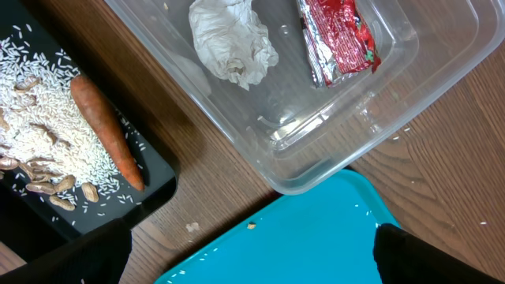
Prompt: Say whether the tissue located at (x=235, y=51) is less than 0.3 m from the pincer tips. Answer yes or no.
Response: Yes.

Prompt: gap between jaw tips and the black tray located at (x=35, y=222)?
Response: Distance from the claw tips to the black tray located at (x=35, y=222) is estimated at 31.2 cm.

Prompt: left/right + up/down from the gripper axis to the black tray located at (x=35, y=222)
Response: To line the gripper up with the black tray located at (x=35, y=222) in its own frame, it should move 24.3 cm left and 13.2 cm down.

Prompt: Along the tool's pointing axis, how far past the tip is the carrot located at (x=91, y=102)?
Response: In the gripper's forward direction, the gap from the tips to the carrot located at (x=91, y=102) measures 15.5 cm.

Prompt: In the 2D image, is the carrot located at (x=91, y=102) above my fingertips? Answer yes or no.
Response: Yes.

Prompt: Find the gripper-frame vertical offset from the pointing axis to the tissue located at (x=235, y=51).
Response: In gripper coordinates, the vertical correction needed to align with the tissue located at (x=235, y=51) is 4.7 cm up.

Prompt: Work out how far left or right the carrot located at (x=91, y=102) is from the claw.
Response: The left/right gap between the gripper fingers and the carrot located at (x=91, y=102) measures 14.8 cm left.

